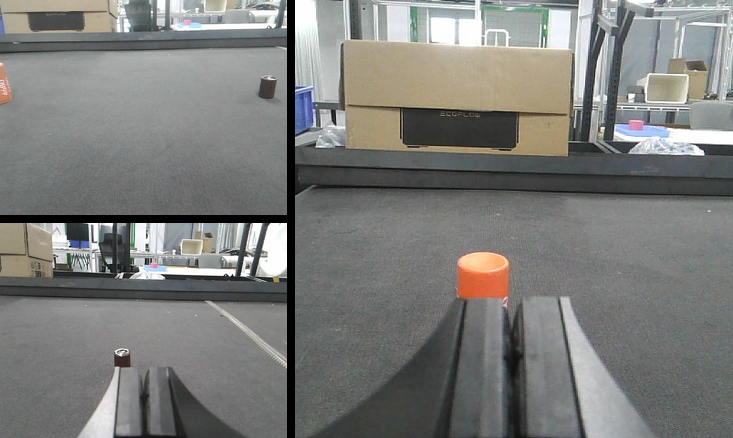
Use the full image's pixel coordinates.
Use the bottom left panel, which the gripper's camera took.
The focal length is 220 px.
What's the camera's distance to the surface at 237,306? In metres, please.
0.849
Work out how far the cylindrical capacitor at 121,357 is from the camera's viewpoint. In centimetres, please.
39.3
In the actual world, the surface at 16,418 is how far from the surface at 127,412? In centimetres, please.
27.8
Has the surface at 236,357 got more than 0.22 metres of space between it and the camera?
yes
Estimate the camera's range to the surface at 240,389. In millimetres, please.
372
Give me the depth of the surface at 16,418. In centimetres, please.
29.1
